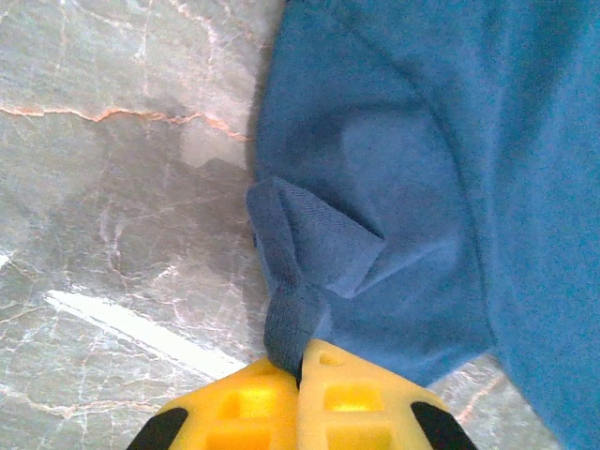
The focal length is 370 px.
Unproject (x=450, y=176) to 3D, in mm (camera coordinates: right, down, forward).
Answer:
(75, -24, 178)

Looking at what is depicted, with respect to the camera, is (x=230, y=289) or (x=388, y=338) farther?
(x=388, y=338)

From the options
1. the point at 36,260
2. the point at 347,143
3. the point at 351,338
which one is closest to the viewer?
the point at 36,260

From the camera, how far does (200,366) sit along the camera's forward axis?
0.509ft

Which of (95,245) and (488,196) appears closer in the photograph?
(95,245)

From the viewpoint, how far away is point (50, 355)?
13.2cm

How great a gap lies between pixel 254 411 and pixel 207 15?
4.86 inches

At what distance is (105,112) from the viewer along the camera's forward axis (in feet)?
0.398

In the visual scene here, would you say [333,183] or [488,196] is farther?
[488,196]

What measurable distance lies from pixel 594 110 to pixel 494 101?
7.9 cm

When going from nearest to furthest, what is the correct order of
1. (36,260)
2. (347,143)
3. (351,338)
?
(36,260)
(347,143)
(351,338)

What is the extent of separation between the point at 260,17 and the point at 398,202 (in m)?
0.096

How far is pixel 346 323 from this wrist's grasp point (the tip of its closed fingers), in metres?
0.083

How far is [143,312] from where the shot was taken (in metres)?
0.141

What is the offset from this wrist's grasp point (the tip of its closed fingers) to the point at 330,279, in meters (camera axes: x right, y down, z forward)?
(0.013, -0.013, 0.057)

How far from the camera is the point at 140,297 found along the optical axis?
13.9 centimetres

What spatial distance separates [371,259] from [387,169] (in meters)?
0.041

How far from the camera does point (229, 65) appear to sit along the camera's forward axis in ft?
0.434

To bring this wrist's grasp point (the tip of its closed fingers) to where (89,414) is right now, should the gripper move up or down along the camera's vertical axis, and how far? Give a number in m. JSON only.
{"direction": "down", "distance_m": 0.039}

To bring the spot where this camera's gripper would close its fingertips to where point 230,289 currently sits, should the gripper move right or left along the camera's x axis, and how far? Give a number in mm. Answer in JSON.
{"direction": "left", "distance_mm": 28}

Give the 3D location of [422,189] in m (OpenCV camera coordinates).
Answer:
(0.060, -0.017, 0.173)

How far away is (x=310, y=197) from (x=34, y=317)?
10.7 centimetres

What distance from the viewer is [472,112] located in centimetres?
17.1

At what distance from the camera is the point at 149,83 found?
0.124 meters

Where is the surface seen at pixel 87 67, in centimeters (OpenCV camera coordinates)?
(-6.6, -5.0, 11.7)

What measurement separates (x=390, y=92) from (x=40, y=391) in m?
0.180

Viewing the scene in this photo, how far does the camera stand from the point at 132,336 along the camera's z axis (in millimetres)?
142
